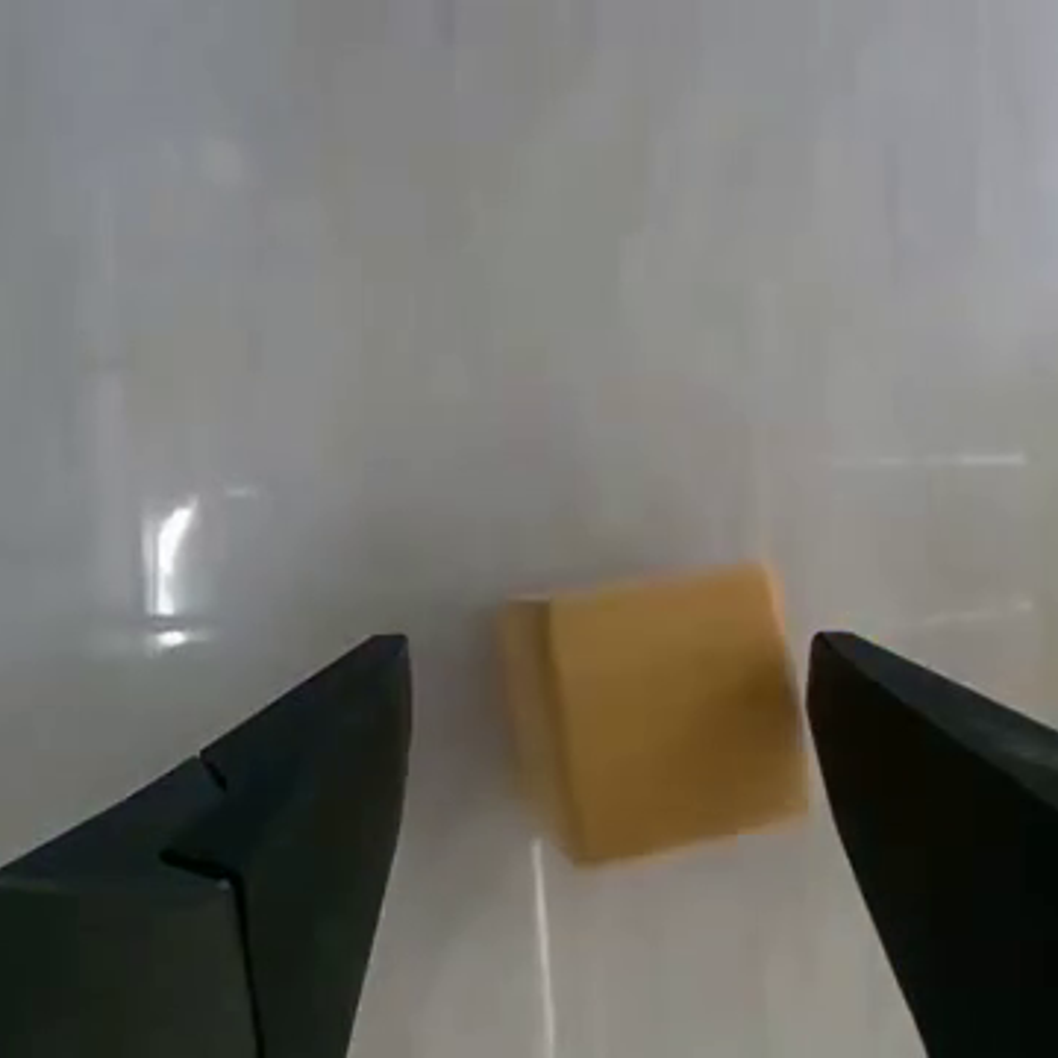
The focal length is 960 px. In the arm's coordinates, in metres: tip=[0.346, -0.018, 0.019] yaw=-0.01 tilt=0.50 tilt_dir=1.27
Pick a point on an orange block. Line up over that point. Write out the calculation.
Orange block: pixel (659, 706)
Where the gripper would land: (635, 683)
Gap right in the picture ≈ 0.000 m
Gap up in the picture ≈ -0.001 m
Picture right, in the arm's axes = (cos(yaw), sin(yaw)) = (cos(-0.01), sin(-0.01)) = (1.000, -0.010)
Picture up, in the arm's axes = (-sin(yaw), cos(yaw)) = (0.010, 1.000)
Move = gap right * picture right + gap up * picture up = 0.000 * (1.000, -0.010) + (-0.001) * (0.010, 1.000) = (0.000, -0.001) m
Target = tip + move = (0.346, -0.018) + (0.000, -0.001) = (0.346, -0.019) m
Distance to move = sqrt(0.000^2 + (-0.001)^2) = 0.001 m
Lined up before moving (within 0.02 m)? 0.001 < 0.02, so yes
